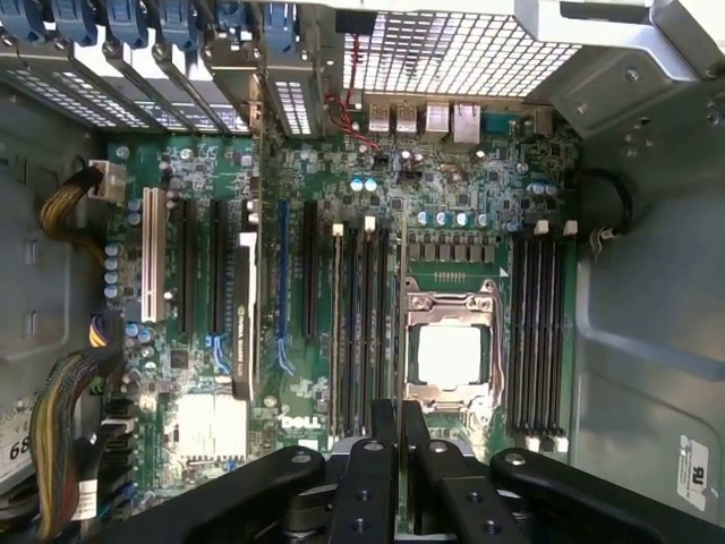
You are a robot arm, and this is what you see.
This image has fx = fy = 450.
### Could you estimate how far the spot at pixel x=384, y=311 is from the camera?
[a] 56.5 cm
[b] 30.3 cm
b

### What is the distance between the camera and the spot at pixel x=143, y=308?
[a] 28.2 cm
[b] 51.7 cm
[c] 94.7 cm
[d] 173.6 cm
a

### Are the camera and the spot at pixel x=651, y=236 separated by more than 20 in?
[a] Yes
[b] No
b

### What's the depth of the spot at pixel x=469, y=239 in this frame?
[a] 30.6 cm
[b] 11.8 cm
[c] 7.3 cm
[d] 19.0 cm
a

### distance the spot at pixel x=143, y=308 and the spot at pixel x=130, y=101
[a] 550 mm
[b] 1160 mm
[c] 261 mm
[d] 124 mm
d

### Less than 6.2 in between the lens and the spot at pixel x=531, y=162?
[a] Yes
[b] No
b

